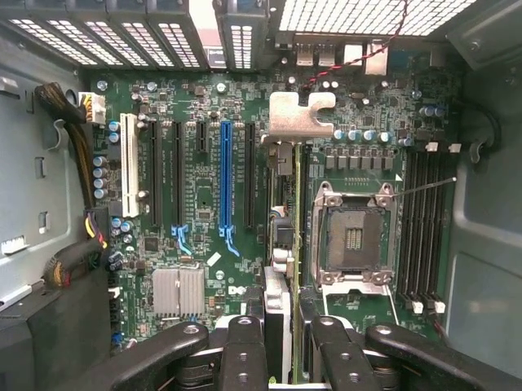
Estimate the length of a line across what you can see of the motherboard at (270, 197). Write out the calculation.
True span ≈ 31.8 cm
Opposite edges: (97, 202), (452, 193)
Span in the image = √((452 - 97)² + (202 - 193)²) = 355 px
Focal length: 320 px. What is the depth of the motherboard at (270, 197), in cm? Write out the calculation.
Depth = focal length × true span / span in the image = 320 × 31.8 / 355 = 28.7 cm
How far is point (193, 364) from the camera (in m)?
0.094
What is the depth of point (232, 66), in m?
0.257
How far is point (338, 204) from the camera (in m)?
0.285
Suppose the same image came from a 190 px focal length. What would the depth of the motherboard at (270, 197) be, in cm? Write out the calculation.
Depth = focal length × true span / span in the image = 190 × 31.8 / 355 = 17.0 cm
